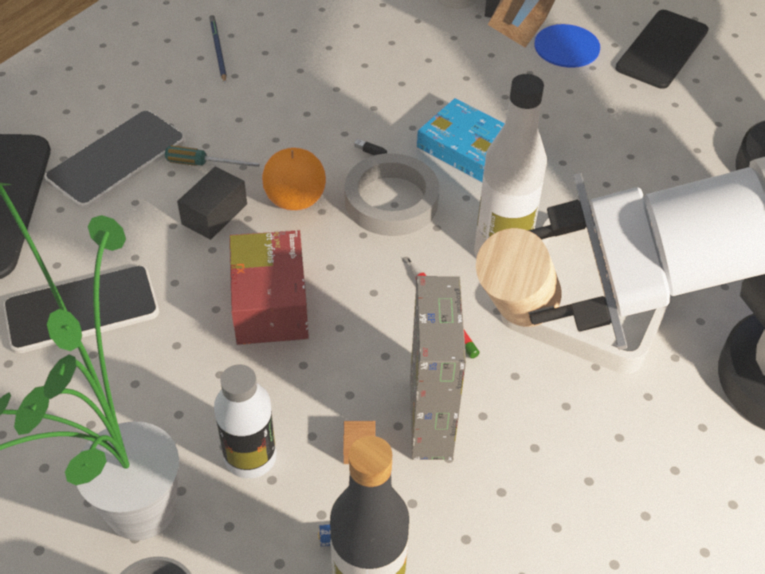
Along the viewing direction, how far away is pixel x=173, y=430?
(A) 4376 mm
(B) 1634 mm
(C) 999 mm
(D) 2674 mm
(C) 999 mm
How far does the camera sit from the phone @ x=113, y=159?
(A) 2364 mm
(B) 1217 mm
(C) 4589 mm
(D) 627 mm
(B) 1217 mm
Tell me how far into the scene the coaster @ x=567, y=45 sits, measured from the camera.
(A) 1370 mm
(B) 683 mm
(A) 1370 mm
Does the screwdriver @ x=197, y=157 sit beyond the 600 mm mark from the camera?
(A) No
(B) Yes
(B) Yes
